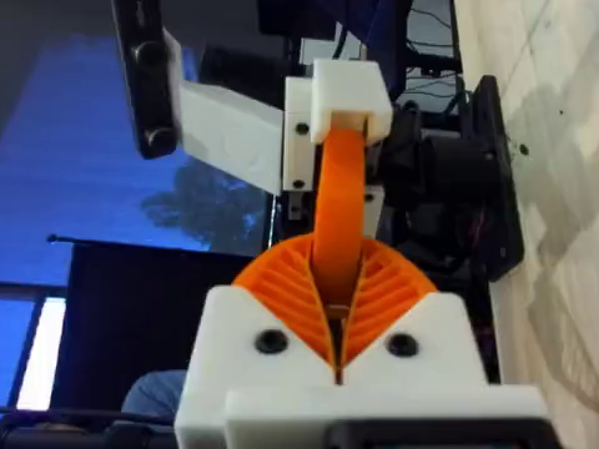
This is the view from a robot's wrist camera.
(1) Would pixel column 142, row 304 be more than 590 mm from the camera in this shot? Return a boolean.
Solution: True
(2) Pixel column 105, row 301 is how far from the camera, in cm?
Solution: 143.8 cm
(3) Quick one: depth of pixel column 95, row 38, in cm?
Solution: 276.2 cm
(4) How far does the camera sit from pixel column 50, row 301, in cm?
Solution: 226.5 cm
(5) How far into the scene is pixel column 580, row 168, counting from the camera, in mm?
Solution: 297 mm
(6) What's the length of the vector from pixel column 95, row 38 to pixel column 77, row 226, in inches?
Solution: 45.8 in
